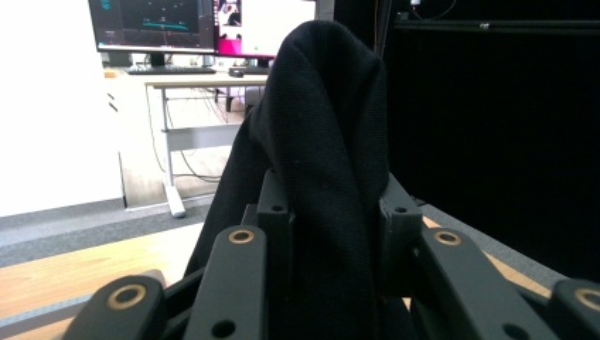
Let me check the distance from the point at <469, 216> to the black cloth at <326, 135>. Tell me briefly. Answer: ~149.9cm
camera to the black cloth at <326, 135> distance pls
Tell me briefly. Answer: 8.2cm.
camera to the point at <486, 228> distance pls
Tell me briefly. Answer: Depth: 130.3cm.
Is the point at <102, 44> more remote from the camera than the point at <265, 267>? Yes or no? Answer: Yes
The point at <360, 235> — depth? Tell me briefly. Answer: Maybe 7.9cm.
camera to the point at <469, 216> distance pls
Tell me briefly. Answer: Around 136.3cm.
